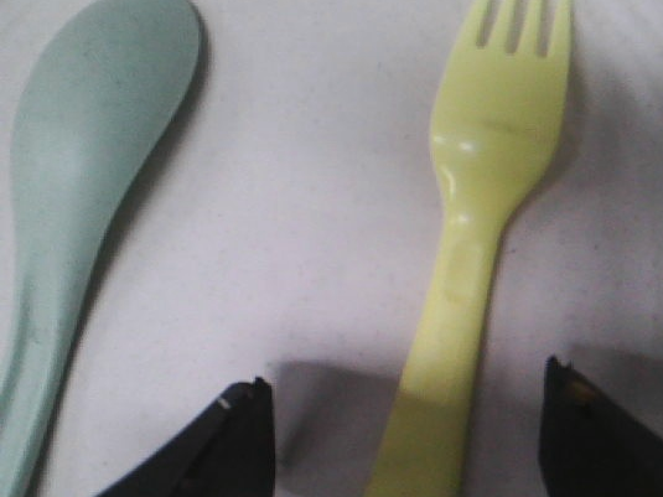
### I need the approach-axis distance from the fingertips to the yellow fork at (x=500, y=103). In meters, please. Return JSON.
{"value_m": 0.029}

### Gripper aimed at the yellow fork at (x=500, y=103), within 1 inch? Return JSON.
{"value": false}

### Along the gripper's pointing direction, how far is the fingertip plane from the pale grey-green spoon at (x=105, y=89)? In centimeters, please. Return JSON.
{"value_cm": 3.3}

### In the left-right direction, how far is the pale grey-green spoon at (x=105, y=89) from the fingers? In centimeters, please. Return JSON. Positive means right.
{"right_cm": -6.3}

